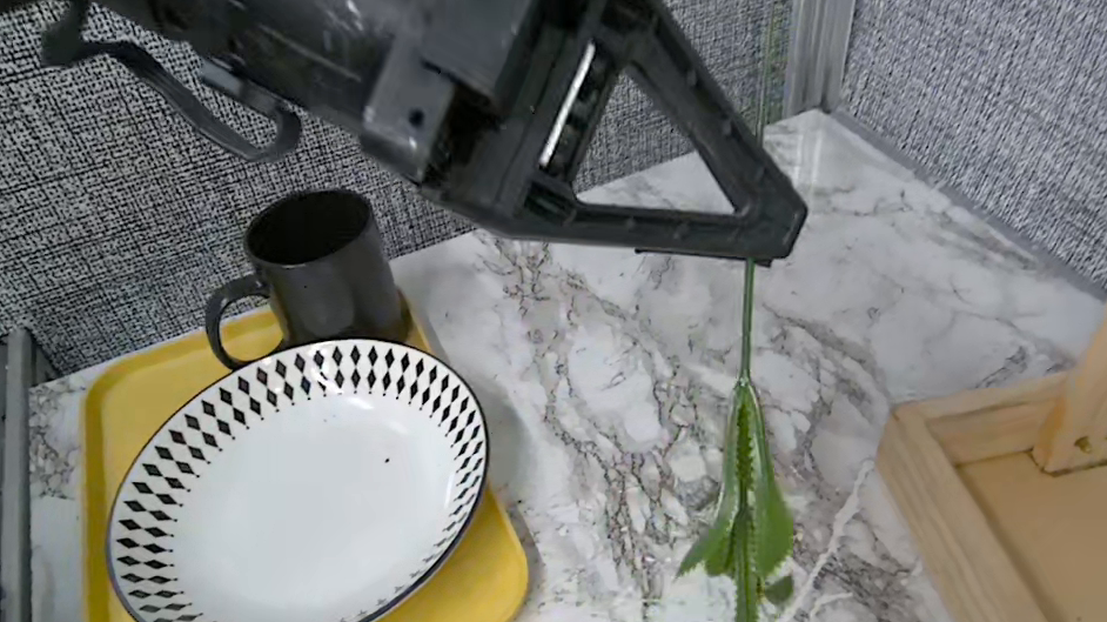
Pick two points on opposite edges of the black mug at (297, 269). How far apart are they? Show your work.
Actual size ~ 9.7 cm
Edges: (285, 198), (310, 341)
Apparent size = sqrt((310 - 285)**2 + (341 - 198)**2) = 145 px
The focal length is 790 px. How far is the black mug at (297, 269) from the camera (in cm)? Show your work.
Depth = focal length * actual size / apparent size = 790 * 9.7 / 145 = 52.8 cm
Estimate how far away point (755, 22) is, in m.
0.776
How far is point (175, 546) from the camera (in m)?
0.451
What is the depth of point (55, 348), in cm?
63.2
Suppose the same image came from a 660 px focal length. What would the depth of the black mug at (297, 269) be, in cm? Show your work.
Depth = focal length * actual size / apparent size = 660 * 9.7 / 145 = 44.2 cm
